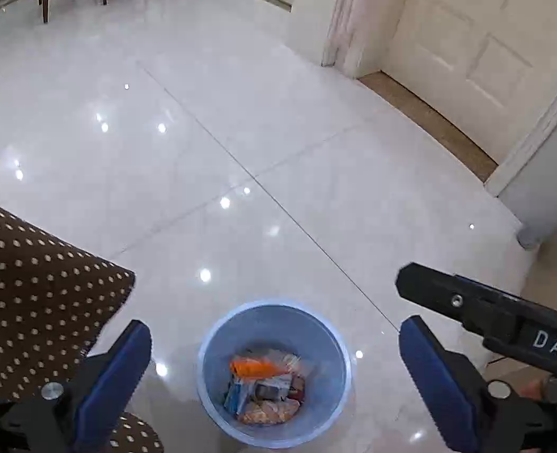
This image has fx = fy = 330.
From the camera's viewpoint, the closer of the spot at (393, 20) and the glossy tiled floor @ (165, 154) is the glossy tiled floor @ (165, 154).
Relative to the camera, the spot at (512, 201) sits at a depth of 1152mm.
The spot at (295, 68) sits 1478mm from the camera.
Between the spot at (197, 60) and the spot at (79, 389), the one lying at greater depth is the spot at (197, 60).
